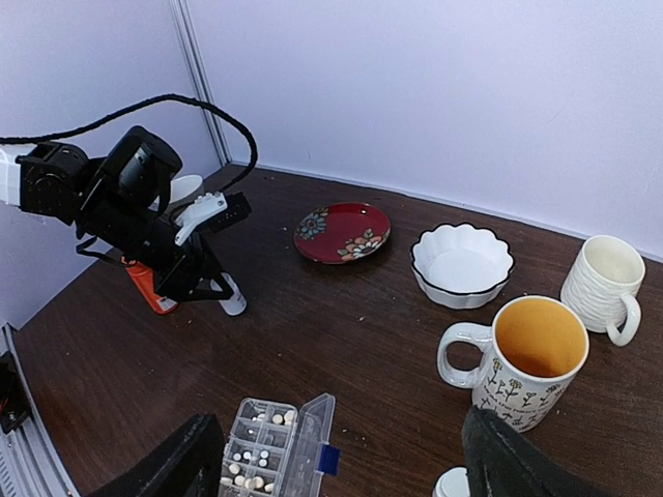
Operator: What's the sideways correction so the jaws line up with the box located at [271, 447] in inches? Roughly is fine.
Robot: Left by 3 inches.
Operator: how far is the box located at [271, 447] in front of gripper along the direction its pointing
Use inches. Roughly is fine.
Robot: 6 inches.
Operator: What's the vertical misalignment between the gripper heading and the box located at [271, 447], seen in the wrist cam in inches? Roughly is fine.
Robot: Down by 9 inches.
